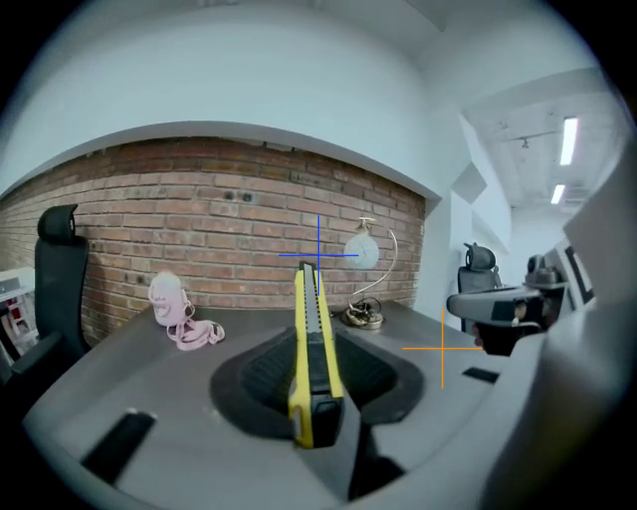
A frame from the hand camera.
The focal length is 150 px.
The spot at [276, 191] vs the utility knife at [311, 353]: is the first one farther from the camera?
Yes.
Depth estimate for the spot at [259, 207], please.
544 mm.
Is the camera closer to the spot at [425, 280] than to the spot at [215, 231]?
No.
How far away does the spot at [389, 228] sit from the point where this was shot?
770 mm.
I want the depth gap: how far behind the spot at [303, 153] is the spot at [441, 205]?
182 mm.
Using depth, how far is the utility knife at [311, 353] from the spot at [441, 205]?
1099 mm.
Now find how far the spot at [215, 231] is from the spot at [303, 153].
485 mm.
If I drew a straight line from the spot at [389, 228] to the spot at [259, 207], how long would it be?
664 mm.
